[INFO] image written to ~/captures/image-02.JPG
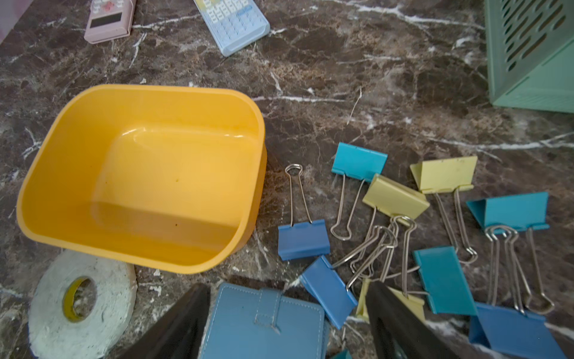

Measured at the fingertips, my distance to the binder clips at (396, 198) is 5.9 inches.
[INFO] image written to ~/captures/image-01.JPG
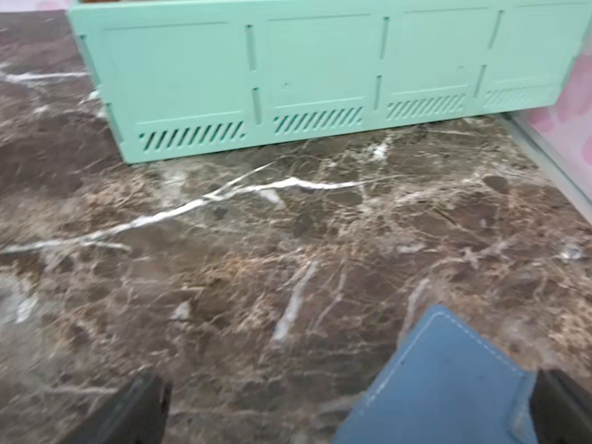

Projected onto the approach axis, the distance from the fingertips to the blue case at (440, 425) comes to 0.6 inches.
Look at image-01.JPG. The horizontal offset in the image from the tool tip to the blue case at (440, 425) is 1.2 inches right.
